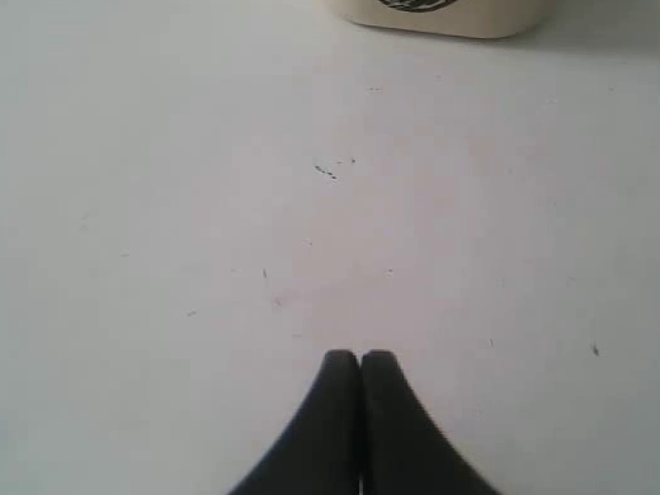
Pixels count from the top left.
What distance is pixel [146, 109] from the camera at? In centimetres, please. Leave out the unit. Answer: 35.2
Which is closer to where the photo was taken from, pixel [552, 389] or pixel [194, 52]? Answer: pixel [552, 389]
Roughly how far is pixel [501, 75] from pixel [137, 122] in the actual scene? In centimetres, please. Leave out the unit. Answer: 21.4
How far from the camera would you say pixel [147, 104] is? In centimetres, please. Leave out the unit. Answer: 35.6
